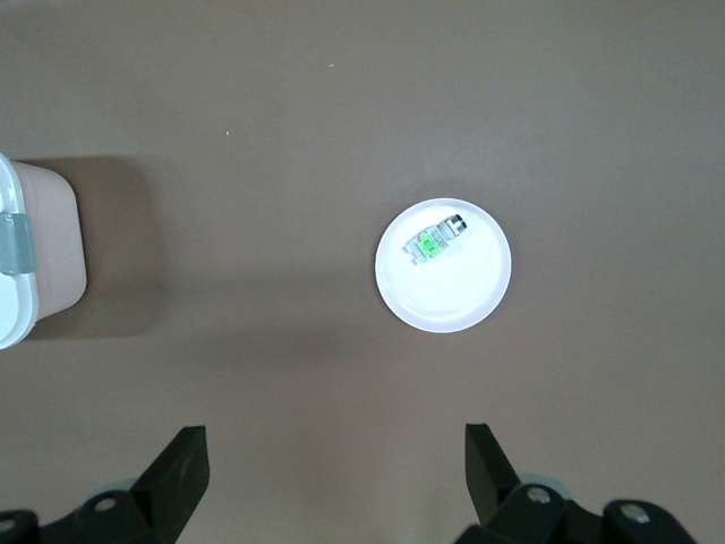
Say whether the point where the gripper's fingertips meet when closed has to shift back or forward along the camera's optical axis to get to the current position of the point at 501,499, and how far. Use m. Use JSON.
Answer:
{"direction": "back", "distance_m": 0.051}

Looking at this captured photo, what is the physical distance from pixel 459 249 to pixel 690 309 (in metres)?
0.34

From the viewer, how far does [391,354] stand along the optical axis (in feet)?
2.07

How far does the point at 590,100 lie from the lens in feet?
1.89

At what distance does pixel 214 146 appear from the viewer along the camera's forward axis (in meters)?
0.60

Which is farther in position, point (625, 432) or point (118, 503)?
point (625, 432)

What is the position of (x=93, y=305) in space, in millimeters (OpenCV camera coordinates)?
(-396, 46, 635)

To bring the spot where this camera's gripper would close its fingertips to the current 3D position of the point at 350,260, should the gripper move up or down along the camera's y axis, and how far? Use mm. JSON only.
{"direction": "up", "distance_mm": 79}

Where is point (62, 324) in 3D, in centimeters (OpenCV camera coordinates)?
(-44.6, 7.5, 64.0)

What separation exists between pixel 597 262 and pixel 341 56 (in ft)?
1.47

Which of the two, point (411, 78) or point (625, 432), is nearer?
point (411, 78)

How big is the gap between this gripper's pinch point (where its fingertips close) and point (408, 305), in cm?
46.1

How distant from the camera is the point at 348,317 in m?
0.63

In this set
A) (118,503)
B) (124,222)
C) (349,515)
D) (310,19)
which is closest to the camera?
(118,503)

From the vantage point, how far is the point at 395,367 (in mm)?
635

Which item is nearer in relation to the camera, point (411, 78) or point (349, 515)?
point (411, 78)

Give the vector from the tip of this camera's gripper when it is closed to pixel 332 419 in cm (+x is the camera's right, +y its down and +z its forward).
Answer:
(-3.7, 15.7, 48.5)

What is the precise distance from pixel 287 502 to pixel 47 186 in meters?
0.55

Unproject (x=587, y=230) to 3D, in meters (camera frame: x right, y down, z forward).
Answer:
(0.306, -0.059, 0.600)

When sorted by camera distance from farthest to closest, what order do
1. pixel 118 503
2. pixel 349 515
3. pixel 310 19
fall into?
pixel 349 515 → pixel 310 19 → pixel 118 503

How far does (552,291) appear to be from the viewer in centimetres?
61.3

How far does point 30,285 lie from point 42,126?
25.9 cm

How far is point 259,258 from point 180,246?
11.5cm

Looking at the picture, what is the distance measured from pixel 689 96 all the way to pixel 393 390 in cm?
56.2

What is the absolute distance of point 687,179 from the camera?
587mm

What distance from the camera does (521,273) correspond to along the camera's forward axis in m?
0.61

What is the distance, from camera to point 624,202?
1.947 ft
